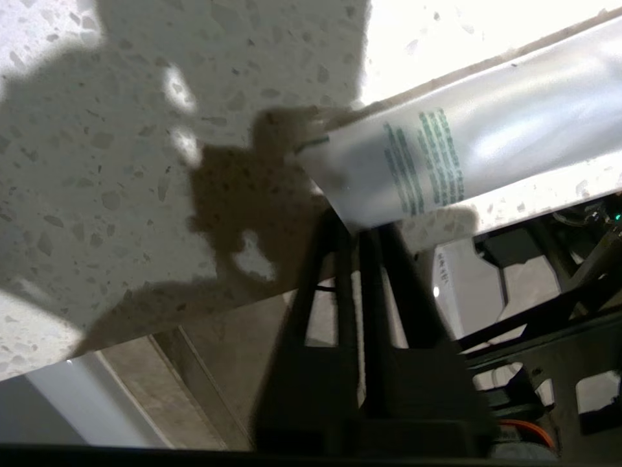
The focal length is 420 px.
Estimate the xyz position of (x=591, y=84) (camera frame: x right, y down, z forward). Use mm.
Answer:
(69, -37, 102)

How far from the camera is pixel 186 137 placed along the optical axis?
0.12m

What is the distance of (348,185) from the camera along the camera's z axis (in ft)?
0.36

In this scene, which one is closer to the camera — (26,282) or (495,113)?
(495,113)

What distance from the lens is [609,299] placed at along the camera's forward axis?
0.843 feet

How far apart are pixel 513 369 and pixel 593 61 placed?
0.695 ft

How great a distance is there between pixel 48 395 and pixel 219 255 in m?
0.45

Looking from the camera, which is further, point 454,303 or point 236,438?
point 454,303

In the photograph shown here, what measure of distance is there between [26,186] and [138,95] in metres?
0.04

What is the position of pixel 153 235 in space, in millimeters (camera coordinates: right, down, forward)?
(-50, 1, 135)

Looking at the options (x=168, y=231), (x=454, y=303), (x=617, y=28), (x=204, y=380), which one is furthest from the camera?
(x=454, y=303)

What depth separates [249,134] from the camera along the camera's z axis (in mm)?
122

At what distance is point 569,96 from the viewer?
0.335ft

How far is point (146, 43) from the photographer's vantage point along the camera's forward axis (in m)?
0.11

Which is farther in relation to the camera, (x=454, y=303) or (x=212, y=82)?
(x=454, y=303)

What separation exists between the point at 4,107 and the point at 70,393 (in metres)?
0.45

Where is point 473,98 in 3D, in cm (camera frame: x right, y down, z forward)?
(4.1, -3.4, 10.5)

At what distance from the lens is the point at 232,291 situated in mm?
143

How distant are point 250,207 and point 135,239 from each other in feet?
0.13

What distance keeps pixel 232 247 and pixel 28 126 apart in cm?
6.7

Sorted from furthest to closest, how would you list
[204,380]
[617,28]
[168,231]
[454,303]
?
[454,303], [204,380], [168,231], [617,28]

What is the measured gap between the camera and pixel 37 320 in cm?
14.6

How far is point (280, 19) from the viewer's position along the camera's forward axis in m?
0.11
